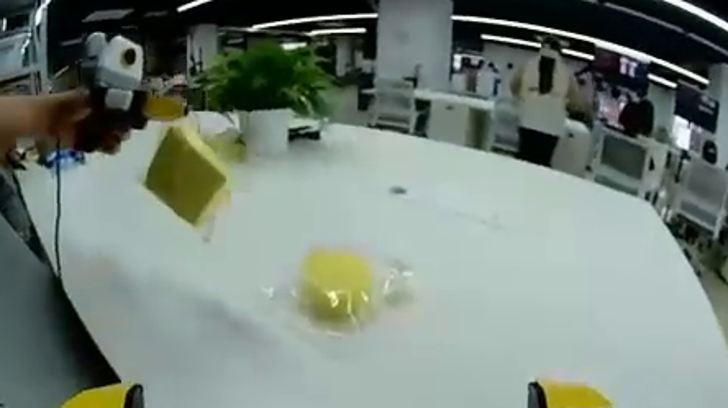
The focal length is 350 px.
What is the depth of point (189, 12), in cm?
462.9
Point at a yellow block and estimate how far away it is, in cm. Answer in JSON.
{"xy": [187, 176], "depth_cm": 30.2}
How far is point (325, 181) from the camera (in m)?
0.750
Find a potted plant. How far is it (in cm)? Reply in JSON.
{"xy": [268, 82], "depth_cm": 82.5}
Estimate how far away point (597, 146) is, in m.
1.900
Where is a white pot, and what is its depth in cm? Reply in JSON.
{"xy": [263, 128], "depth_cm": 88.7}
